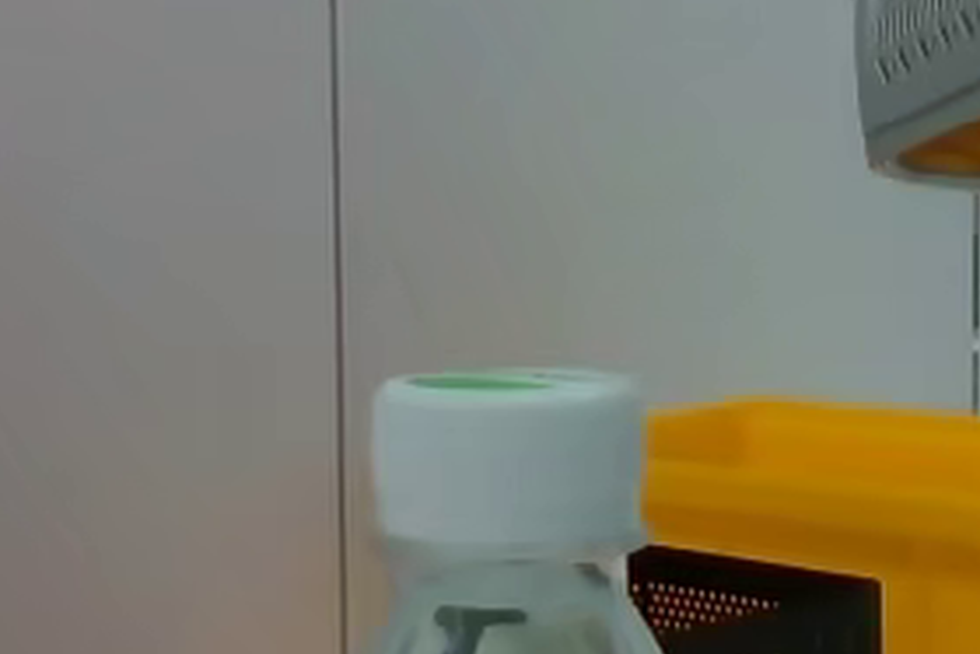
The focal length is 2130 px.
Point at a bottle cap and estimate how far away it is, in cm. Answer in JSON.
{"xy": [491, 463], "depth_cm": 23.2}
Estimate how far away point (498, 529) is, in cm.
23.2
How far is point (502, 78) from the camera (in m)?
0.71
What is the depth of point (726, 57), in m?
0.81
